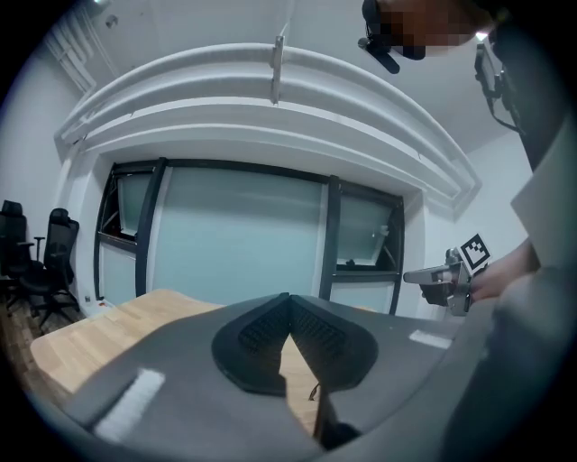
The surface at (323, 278) and the surface at (380, 208): which of them is farther from the lens?
(A) the surface at (380, 208)
(B) the surface at (323, 278)
Answer:
(A) the surface at (380, 208)
Distance of the surface at (396, 309) from the lens?
(A) 225.4 cm
(B) 118.5 cm
Answer:
(B) 118.5 cm
Give the depth of the surface at (409, 179) relative to the camera.
(A) 106.7 cm
(B) 431.2 cm
(C) 866.9 cm
(D) 214.4 cm
Answer:
(A) 106.7 cm
Tell me the distance from the camera to the surface at (402, 234).
(A) 78.5 cm
(B) 130.0 cm
Answer:
(B) 130.0 cm
What's the depth to the surface at (296, 143)?
(A) 32.4 cm
(B) 54.0 cm
(C) 149.7 cm
(D) 89.9 cm
Answer:
(D) 89.9 cm
What's the distance to the surface at (261, 222) from the camera position?
(A) 70.4 cm
(B) 116.3 cm
Answer:
(B) 116.3 cm
distance the surface at (409, 179) and the surface at (323, 278)
(A) 364.7 cm
(B) 132.4 cm
(C) 219.7 cm
(D) 605.3 cm
Answer:
(B) 132.4 cm
